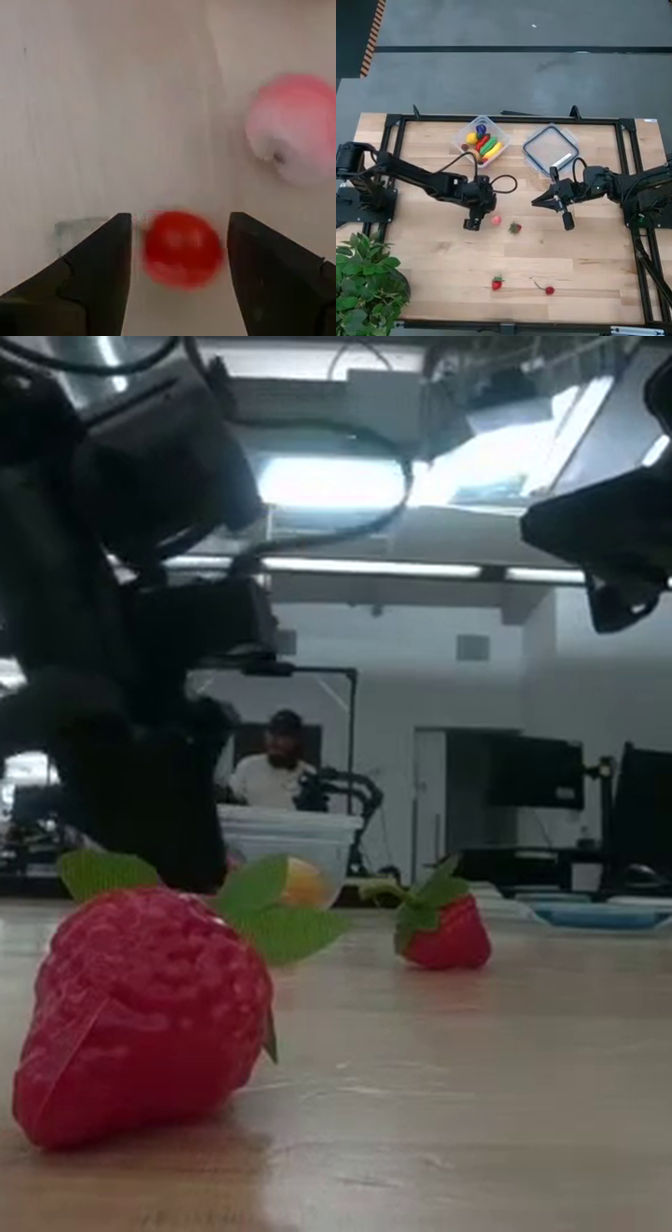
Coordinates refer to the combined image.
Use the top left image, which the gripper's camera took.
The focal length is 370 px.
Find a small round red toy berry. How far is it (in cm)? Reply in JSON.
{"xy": [182, 249], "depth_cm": 10.5}
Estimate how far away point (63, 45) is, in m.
0.145
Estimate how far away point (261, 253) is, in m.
0.080
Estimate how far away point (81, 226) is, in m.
0.133
